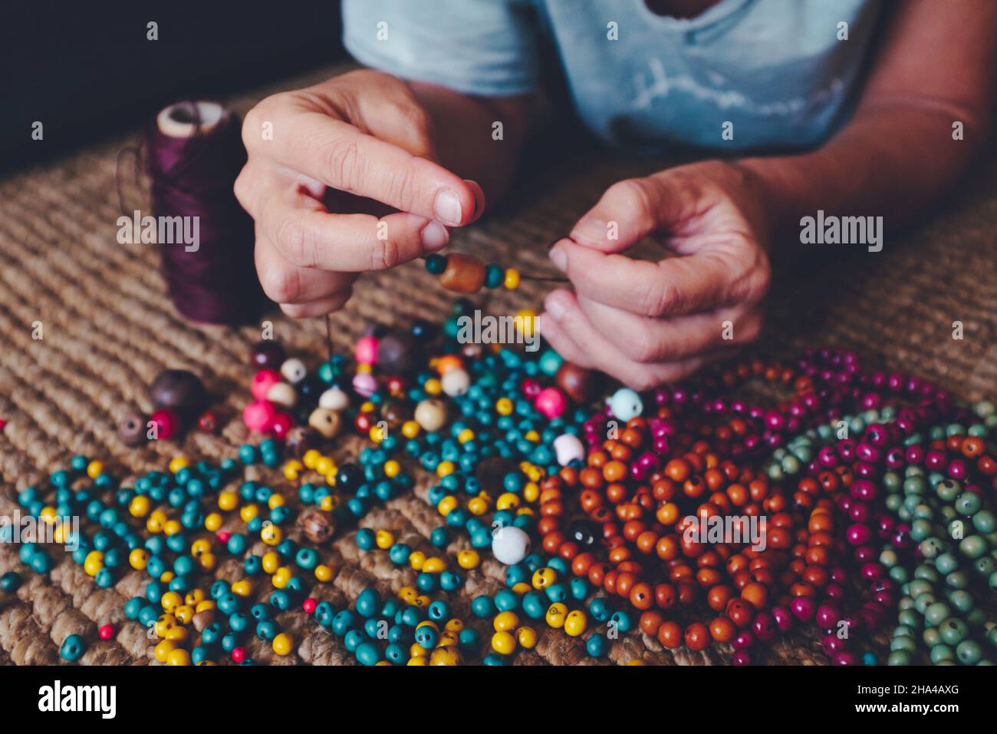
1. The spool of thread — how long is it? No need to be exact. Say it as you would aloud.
twelve centimetres
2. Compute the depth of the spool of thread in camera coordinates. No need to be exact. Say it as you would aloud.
fifty-nine centimetres
